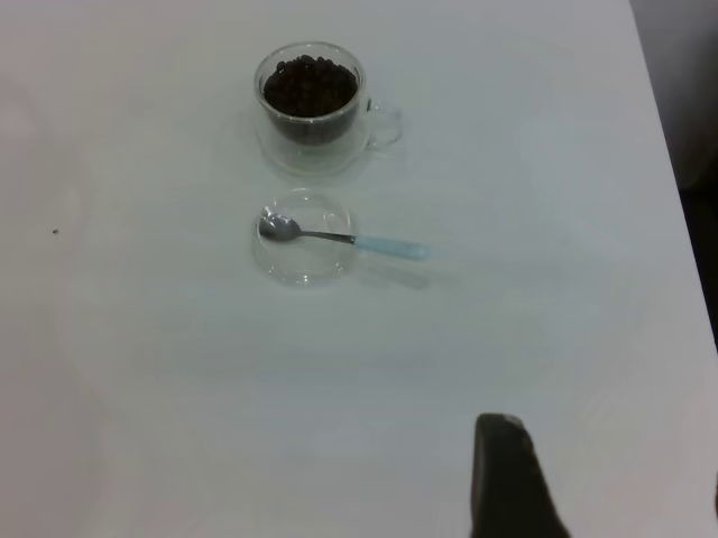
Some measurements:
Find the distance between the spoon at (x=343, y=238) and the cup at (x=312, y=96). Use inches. Around 4.5 in, point to point.
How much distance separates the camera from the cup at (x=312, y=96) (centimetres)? About 54.5 cm.
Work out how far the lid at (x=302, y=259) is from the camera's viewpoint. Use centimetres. 54.0 cm or so.
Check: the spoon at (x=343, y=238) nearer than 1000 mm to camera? yep
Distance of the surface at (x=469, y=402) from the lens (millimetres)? It's roughly 483 mm from the lens.
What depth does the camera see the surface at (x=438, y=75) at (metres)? I'd estimate 0.638 m.
